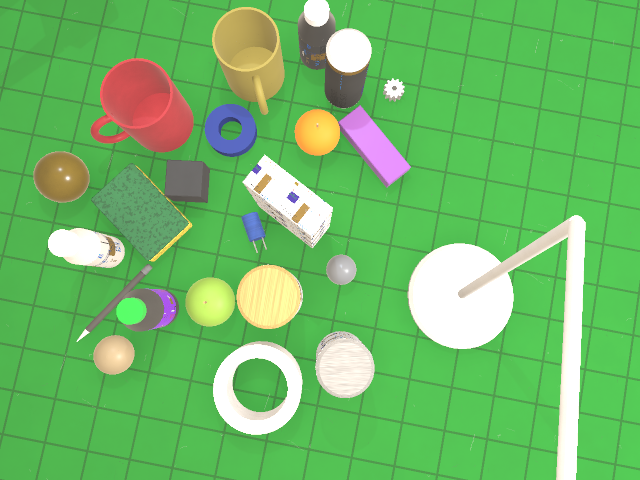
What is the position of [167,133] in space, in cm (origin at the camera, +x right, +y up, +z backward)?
(-19.3, 13.5, -69.7)

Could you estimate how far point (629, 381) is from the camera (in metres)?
0.734

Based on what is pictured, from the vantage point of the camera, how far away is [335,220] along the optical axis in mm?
752

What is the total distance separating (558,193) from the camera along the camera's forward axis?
29.82 inches

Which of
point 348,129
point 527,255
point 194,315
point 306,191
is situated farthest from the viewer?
point 348,129

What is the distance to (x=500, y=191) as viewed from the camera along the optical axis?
2.485 ft

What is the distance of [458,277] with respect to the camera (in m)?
0.728

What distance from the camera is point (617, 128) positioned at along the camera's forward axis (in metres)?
0.766

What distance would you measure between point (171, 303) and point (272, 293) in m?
0.155

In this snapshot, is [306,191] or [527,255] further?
[306,191]

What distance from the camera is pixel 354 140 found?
73.7 cm

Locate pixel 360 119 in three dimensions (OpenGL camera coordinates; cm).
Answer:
(5.4, 16.2, -74.0)

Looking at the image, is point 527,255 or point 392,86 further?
point 392,86

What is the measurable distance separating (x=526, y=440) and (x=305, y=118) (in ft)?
1.680

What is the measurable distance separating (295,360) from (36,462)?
363mm

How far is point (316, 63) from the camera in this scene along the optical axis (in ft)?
2.464

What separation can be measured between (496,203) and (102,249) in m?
0.517

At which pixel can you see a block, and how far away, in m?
(373, 146), 0.737 m

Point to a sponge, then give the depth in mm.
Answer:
[141,212], 725 mm
